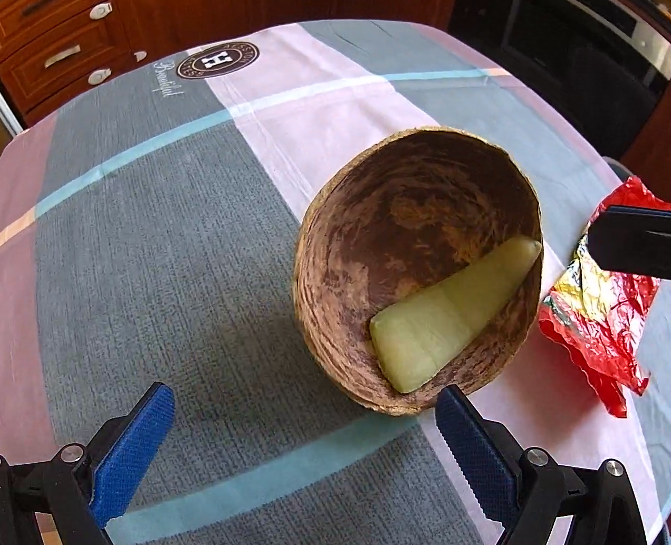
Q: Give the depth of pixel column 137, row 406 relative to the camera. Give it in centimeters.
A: About 8.1 cm.
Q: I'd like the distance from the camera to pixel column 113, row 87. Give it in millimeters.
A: About 235 mm.
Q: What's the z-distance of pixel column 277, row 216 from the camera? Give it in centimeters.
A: About 16.2 cm.
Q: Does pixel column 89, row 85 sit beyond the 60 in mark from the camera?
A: Nope.
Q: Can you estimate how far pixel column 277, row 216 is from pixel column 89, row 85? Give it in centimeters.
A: About 108.2 cm.
